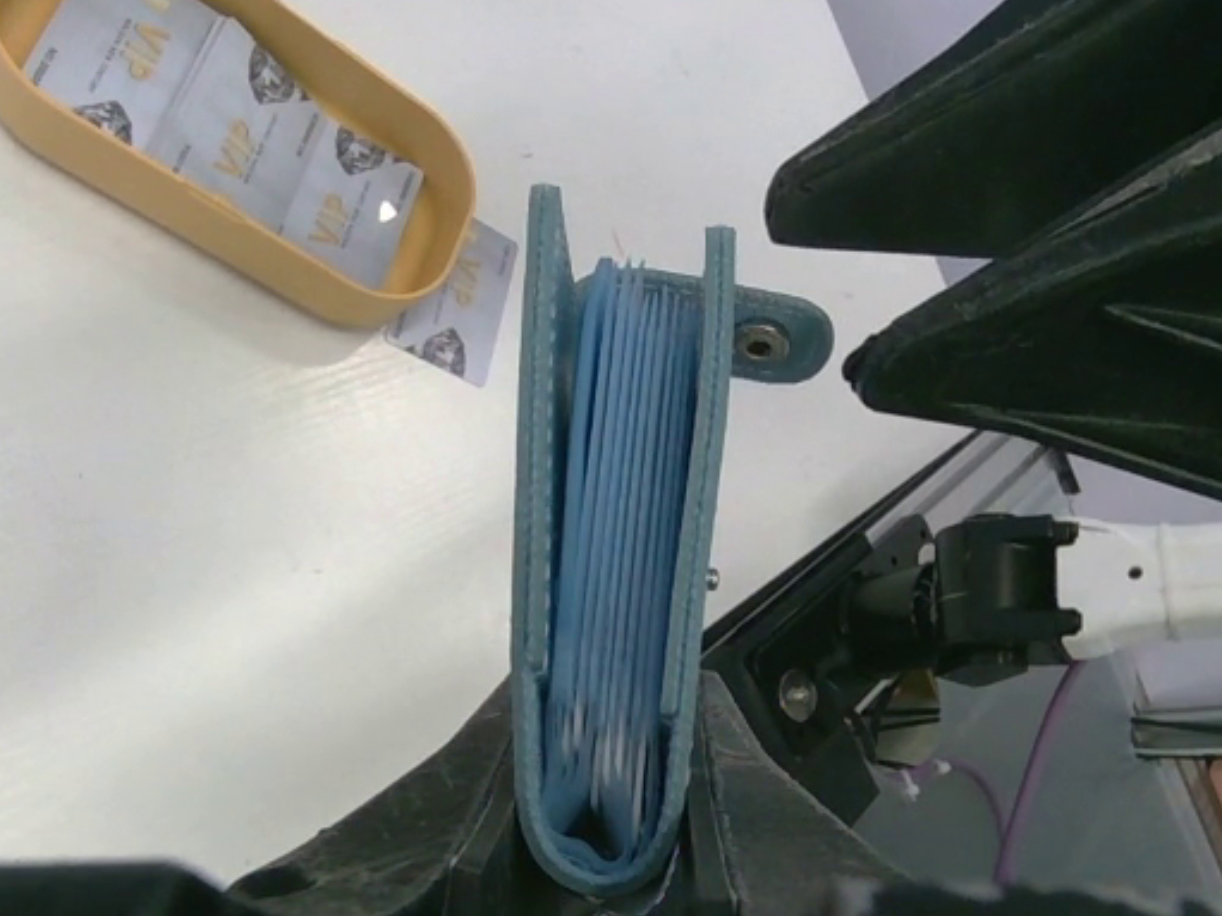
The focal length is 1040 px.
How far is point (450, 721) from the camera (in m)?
0.47
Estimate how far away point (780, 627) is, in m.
0.60
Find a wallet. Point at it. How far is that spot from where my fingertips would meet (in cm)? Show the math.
Where the fingertips would meet: pixel (629, 684), depth ≈ 14.9 cm
Wallet: pixel (644, 336), depth ≈ 11.4 cm
Ahead = object depth - fingertip depth = 11.4 - 14.9 = -3.5 cm
Right of the fingertips ≈ 0.3 cm
Down from the fingertips ≈ -4.2 cm
Straight-line distance = √(ahead² + right² + down²) = √((-3.5)² + 0.3² + (-4.2)²) = 5.5 cm
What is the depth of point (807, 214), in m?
0.18
